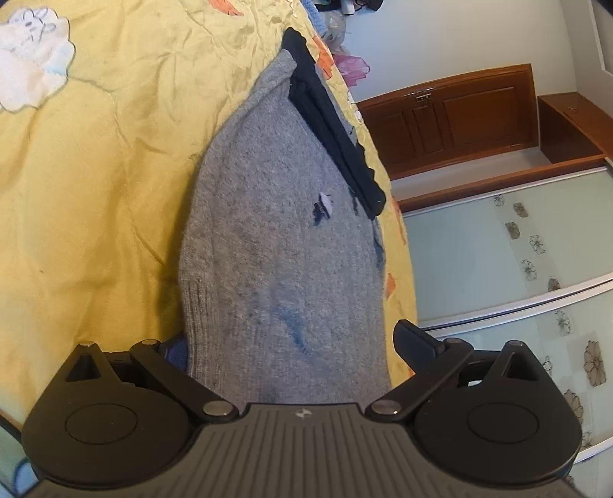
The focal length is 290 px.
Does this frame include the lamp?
No.
Find the yellow quilted bedspread and give the pixel.
(x=96, y=184)
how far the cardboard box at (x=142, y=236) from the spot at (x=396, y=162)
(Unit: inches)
No cardboard box in view.
